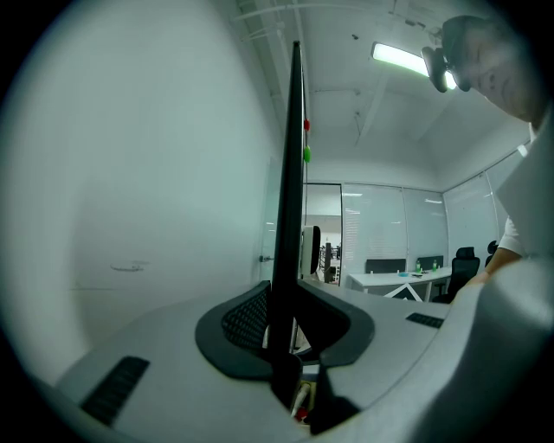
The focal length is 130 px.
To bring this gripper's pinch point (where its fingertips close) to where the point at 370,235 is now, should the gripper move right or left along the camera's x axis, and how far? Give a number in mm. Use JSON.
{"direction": "right", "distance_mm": 1463}

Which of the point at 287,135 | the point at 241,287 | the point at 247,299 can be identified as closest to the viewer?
the point at 247,299

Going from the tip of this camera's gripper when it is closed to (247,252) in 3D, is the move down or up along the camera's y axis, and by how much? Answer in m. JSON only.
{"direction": "down", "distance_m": 0.242}

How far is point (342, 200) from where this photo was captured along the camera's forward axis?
6.609ft

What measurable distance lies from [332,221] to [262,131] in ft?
5.63

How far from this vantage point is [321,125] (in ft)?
6.74

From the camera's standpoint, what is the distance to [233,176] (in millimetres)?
932

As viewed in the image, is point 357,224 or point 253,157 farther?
point 357,224

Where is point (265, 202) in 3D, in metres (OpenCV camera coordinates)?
(-0.151, -0.212, 1.566)

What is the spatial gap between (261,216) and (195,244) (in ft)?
3.02

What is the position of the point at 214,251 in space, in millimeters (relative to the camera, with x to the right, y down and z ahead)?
(-395, 194, 753)

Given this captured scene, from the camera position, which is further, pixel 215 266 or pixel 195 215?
pixel 215 266

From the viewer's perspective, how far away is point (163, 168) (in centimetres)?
42.1

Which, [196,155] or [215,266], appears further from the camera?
[215,266]

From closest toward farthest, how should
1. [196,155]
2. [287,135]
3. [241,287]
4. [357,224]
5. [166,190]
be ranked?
[287,135] < [166,190] < [196,155] < [241,287] < [357,224]

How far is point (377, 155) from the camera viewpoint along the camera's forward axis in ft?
6.37

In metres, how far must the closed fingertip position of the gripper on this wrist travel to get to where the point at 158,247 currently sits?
0.58

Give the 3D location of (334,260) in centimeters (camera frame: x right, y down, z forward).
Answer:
(95.4, 68.4, 203.7)

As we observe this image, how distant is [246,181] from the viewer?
1124 millimetres

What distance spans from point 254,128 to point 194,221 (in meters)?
1.16

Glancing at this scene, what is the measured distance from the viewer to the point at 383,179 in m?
1.86

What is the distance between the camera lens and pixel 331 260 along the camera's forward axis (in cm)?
204.8

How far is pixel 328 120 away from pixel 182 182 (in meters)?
2.53

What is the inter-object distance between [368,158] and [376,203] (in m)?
0.86

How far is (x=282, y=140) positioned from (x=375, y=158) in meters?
1.78

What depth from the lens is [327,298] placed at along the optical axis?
7.0 centimetres

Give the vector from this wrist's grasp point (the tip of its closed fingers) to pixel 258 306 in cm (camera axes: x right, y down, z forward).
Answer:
(-2.1, 0.4, -3.3)
